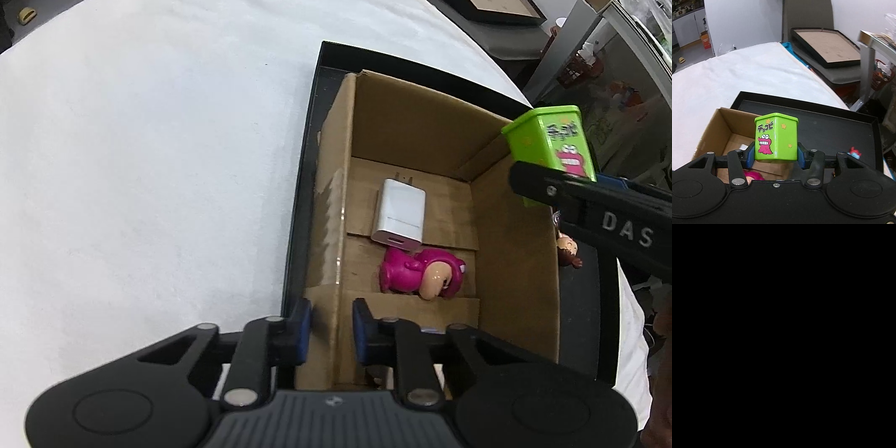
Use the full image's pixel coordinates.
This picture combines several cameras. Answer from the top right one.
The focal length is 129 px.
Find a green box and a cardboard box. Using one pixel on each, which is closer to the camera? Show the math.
Green box: at (776, 138), depth ≈ 11.5 cm
Cardboard box: at (712, 131), depth ≈ 21.9 cm
Compare the depths: 11.5 < 21.9
Closer: green box
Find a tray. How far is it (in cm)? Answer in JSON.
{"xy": [833, 120], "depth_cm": 32.7}
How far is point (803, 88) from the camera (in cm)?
40.7
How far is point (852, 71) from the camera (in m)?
0.543
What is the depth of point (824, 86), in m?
0.409
